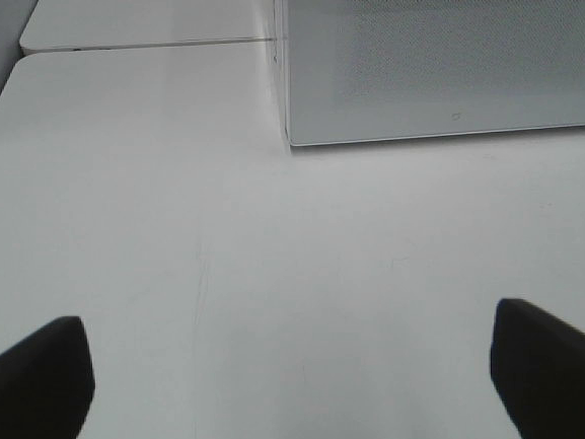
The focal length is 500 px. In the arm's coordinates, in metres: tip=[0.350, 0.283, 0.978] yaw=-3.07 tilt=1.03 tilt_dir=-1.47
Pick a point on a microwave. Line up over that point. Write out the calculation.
Microwave: at (449, 70)
Where the gripper would land: below the image
Offset right in the image ≈ 0.141 m
Offset up in the image ≈ 0.351 m
Image right, in the arm's axes = (cos(yaw), sin(yaw)) = (cos(-3.07), sin(-3.07)) = (-0.997, -0.072)
Image up, in the arm's axes = (-sin(yaw), cos(yaw)) = (0.072, -0.997)
Move = offset right × image right + offset up × image up = 0.141 × (-0.997, -0.072) + 0.351 × (0.072, -0.997) = (-0.115, -0.360) m
Target = tip + move = (0.350, 0.283) + (-0.115, -0.360) = (0.235, -0.077) m
Distance to move = √((-0.115)² + (-0.360)²) = 0.378 m
Lined up to begin with (within 0.02 m)? 0.378 ≥ 0.02, so no
